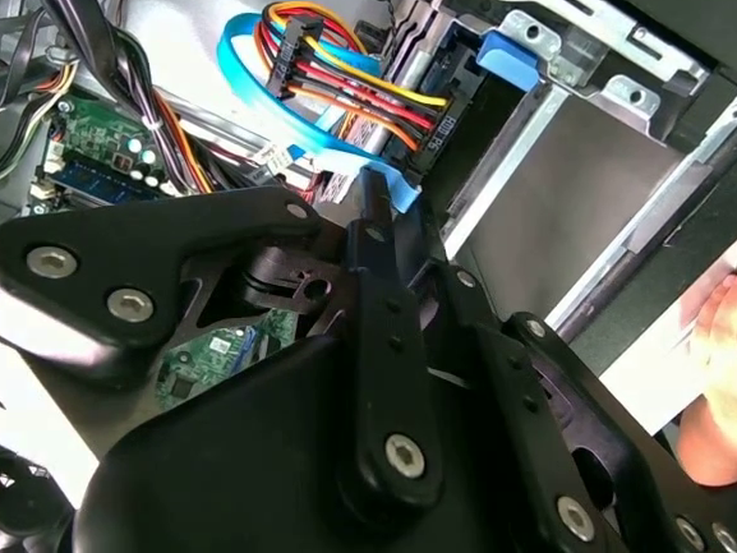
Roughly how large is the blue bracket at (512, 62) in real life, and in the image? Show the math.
Physical size ≈ 1.7 cm
Edges: (483, 45), (539, 78)
Apparent size = √((539 − 483)² + (78 − 45)²) = 65 px
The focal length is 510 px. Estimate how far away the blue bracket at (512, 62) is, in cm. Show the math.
Depth = focal length × physical size ÷ apparent size = 510 × 1.7 ÷ 65 = 13.3 cm
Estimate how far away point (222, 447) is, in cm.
6.3
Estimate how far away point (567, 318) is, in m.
0.166
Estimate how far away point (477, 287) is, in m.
0.121
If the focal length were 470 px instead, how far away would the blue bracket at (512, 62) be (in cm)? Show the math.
Depth = focal length × physical size ÷ apparent size = 470 × 1.7 ÷ 65 = 12.3 cm
